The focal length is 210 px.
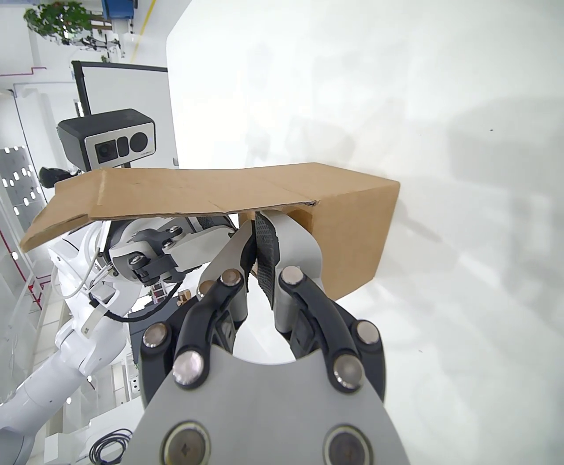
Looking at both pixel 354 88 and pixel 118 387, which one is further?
pixel 118 387

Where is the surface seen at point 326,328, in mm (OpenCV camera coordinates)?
(16, 32, 65)

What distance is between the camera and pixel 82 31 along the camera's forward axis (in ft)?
12.351

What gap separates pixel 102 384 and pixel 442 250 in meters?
7.042

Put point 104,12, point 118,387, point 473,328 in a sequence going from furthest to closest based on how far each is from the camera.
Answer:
point 118,387 → point 104,12 → point 473,328

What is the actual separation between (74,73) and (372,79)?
34.09 inches

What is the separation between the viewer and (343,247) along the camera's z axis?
0.125 meters

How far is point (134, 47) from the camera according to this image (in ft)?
12.510

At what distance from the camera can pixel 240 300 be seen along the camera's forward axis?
3.30 inches

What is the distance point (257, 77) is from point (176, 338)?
0.867 feet

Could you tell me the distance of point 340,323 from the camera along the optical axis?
6.7 cm

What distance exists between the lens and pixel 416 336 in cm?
15.0

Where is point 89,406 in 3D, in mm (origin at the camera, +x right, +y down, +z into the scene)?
(-4136, 4057, 4276)

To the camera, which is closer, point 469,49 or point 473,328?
point 469,49

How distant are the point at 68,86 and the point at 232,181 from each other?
23.727ft

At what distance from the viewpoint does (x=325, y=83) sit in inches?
6.52

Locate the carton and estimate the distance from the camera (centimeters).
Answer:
(348, 219), 11.5 centimeters

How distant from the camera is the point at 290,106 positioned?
203 mm
